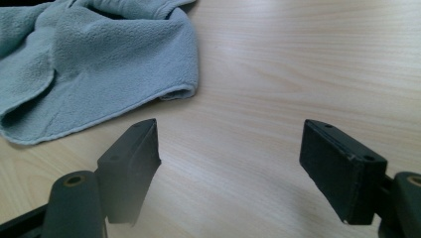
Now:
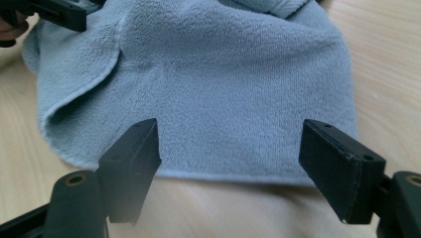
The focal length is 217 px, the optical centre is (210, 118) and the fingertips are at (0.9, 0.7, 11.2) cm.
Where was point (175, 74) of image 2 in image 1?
[95, 72]
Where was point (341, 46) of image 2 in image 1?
[186, 24]
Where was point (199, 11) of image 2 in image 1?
[96, 26]
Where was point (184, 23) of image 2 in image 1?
[88, 35]
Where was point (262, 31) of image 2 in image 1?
[137, 28]
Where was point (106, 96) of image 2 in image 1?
[47, 100]
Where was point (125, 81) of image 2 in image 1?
[61, 88]
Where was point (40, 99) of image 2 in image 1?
out of view
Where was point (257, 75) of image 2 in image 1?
[146, 56]
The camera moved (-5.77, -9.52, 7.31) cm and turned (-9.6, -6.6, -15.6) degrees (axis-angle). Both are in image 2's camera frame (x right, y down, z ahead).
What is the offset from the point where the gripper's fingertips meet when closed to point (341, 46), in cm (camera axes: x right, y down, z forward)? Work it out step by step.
Match in image 1: (186, 24)
Lens distortion: small
Corrected for the turn = (186, 24) rotated by (9.6, 6.6, 15.6) degrees = (244, -23)
Shift in x = 244 - 341 = -97 px
Pixels from centre = 244 - 210 = 34 px
Depth = (focal length · move right - pixels from centre · move ahead) / shift = (217 · (-5.77) - 34 · 7.31) / (-97) = (-1252.09 - 248.54) / (-97) = -1500.63 / (-97) = 15.5 cm
Right of the camera ≈ 9.5 cm
Down from the camera ≈ -5.3 cm
From the fingertips = (right, down, depth) - fingertips = (9.5, -5.3, 15.5) - (0.9, 0.7, 11.2) = (8.6, -6.0, 4.3) cm
Would closing now pinch that exact spot? no
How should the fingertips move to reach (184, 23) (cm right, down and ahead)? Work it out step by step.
Match in image 1: (88, 35)
Lens distortion: small
Corrected for the turn = (88, 35) rotated by (9.6, 6.6, 15.6) degrees = (141, -33)
Shift in y = -33 - 23 = -56 px
Pixels from centre = -33 - 118 = -151 px
Depth = (focal length · move down - pixels from centre · move ahead) / shift = (217 · (-9.52) - (-151) · 7.31) / (-56) = (-2065.84 - (-1103.81)) / (-56) = -962.03 / (-56) = 17.2 cm
Right of the camera = (x - centre x) · depth / focal length = (184 - 210) · 17.2 / 217 = -2.1 cm
Down from the camera = (y - centre y) · depth / focal length = (23 - 118) · 17.2 / 217 = -7.5 cm
From the fingertips = (right, down, depth) - fingertips = (-2.1, -7.5, 17.2) - (0.9, 0.7, 11.2) = (-3.0, -8.2, 6.0) cm
Would closing now pinch that exact spot? no
